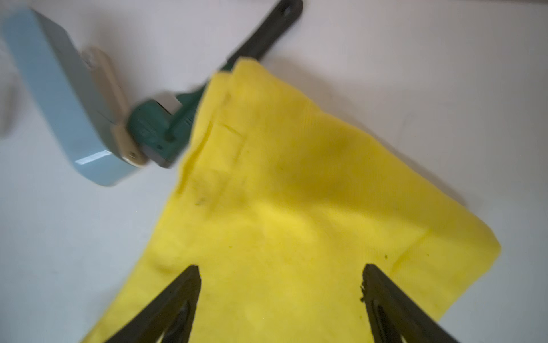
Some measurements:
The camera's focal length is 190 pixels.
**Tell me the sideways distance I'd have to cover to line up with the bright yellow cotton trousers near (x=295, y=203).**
Right by 15 mm

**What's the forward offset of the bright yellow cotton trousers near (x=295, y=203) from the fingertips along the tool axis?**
About 66 mm

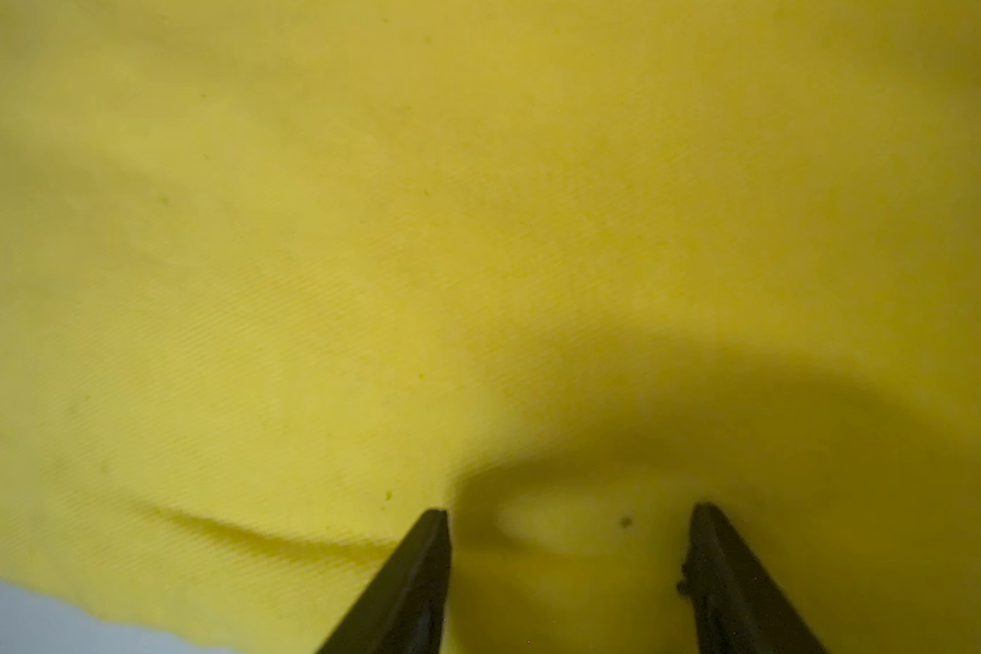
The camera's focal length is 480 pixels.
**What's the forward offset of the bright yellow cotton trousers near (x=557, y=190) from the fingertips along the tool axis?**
About 35 mm

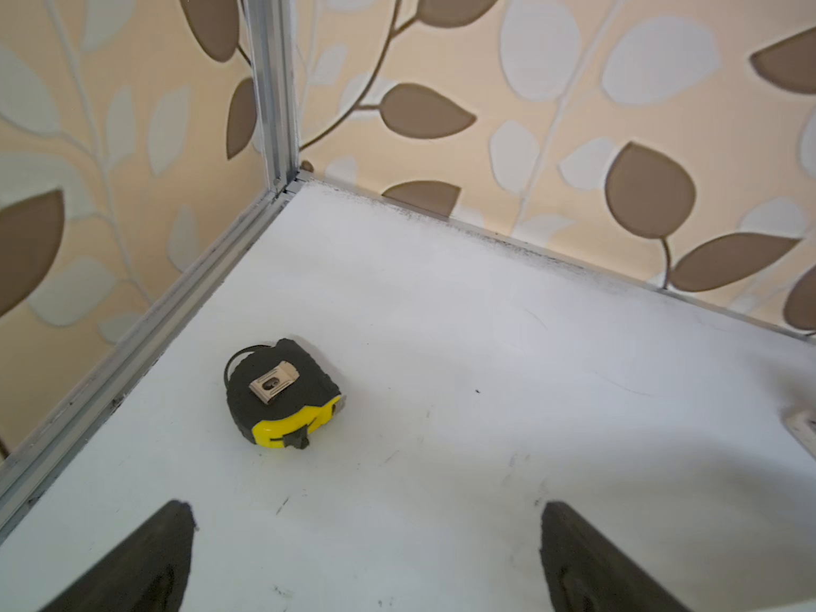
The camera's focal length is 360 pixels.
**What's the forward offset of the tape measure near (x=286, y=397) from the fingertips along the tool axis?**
About 136 mm

